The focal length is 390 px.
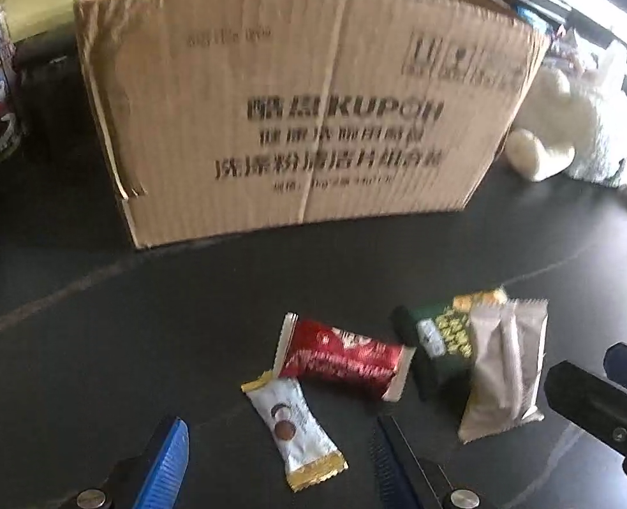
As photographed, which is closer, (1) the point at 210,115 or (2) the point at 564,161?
(1) the point at 210,115

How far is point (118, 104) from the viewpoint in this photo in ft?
0.468

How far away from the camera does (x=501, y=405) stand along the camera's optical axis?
0.164 metres

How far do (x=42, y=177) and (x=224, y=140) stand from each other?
18.9 centimetres

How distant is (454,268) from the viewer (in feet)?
0.807

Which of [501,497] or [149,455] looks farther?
[501,497]

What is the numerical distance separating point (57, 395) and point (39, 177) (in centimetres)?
19.3

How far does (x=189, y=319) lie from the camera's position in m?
0.195

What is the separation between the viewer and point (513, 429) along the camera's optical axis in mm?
180

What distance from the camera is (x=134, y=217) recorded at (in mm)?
195

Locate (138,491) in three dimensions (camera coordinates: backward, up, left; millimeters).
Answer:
(-69, -52, 39)

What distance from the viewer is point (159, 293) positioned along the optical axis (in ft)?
0.666

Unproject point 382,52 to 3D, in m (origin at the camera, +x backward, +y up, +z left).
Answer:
(-0.162, 0.094, -0.033)

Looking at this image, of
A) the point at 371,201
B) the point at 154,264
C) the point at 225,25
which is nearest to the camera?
the point at 225,25

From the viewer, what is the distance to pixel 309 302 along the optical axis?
21.2 cm

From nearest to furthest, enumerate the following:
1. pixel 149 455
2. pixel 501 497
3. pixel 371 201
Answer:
pixel 149 455, pixel 501 497, pixel 371 201

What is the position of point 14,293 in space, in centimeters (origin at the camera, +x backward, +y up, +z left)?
(-18.8, -1.6, 18.1)

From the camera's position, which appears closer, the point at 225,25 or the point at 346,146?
the point at 225,25

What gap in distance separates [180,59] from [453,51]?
0.126 m

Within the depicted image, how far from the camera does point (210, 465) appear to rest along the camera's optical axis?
0.490 feet

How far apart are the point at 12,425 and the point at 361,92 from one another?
0.787 feet

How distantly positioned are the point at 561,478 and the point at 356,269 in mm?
176

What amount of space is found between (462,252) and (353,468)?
0.163 meters
